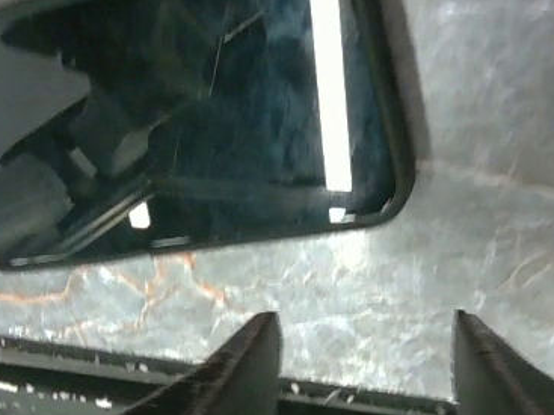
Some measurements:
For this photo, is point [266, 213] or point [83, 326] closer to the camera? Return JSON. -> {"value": "point [266, 213]"}
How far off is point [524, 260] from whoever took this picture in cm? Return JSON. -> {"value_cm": 16.5}
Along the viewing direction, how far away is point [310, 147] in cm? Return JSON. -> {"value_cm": 17.0}
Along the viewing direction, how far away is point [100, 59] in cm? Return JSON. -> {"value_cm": 18.4}
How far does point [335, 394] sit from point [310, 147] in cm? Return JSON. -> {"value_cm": 8.5}
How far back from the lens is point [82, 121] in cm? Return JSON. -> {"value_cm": 19.3}
